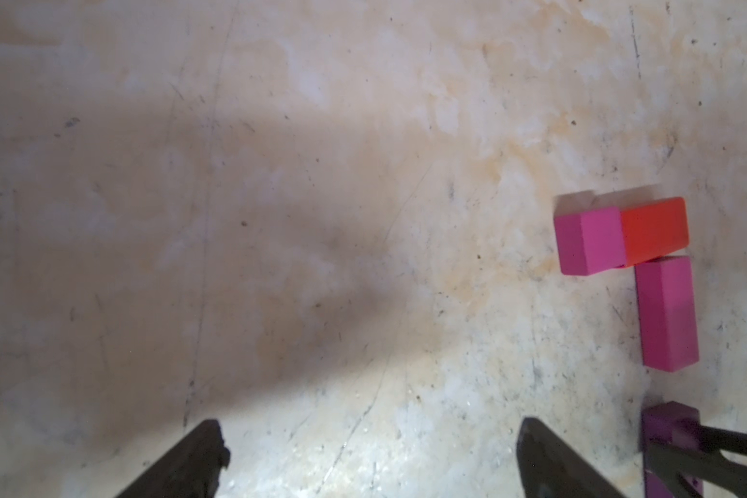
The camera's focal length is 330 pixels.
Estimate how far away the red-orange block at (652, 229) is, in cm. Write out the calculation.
Actual size ≈ 3.0 cm
Endpoints: (645, 204), (661, 256)
Size in the image = √((661 - 645)² + (256 - 204)²) = 54 px
Depth = focal length × actual size / size in the image = 330 × 3.0 / 54 = 18.3 cm
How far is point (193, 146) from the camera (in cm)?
11.4
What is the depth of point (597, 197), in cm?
18.7
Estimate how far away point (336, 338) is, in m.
0.13
